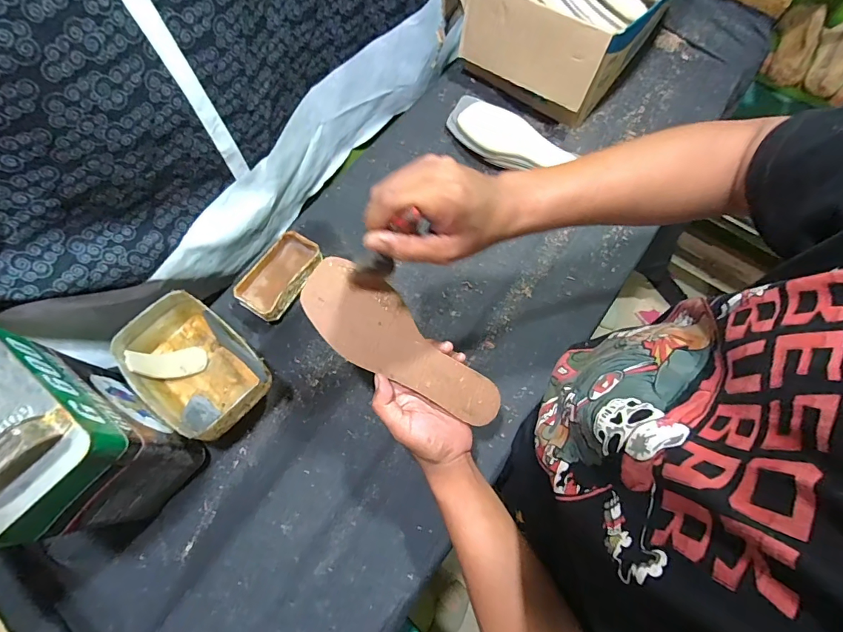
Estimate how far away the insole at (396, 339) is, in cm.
44.7
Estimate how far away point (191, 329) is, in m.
0.520
